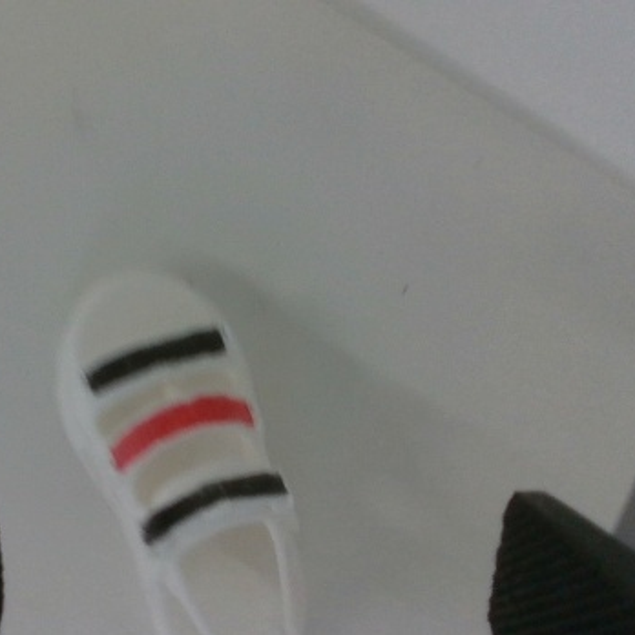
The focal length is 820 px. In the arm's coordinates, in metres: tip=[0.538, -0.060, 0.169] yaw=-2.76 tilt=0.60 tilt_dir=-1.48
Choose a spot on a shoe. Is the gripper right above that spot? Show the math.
Shoe: pixel (177, 447)
Going straight down, the gripper lands at: (156, 539)
Gap right in the image ≈ 0.005 m
Gap up in the image ≈ 0.024 m
Image right, in the arm's axes = (cos(yaw), sin(yaw)) = (cos(-2.76), sin(-2.76)) = (-0.928, -0.372)
Image up, in the arm's axes = (-sin(yaw), cos(yaw)) = (0.372, -0.928)
Move = gap right * image right + gap up * image up = 0.005 * (-0.928, -0.372) + 0.024 * (0.372, -0.928) = (0.004, -0.024) m
Target = tip + move = (0.538, -0.060) + (0.004, -0.024) = (0.542, -0.084) m
Length of the move = sqrt(0.004^2 + (-0.024)^2) = 0.024 m
Lined up (within 0.02 m)? 0.024 >= 0.02, so no
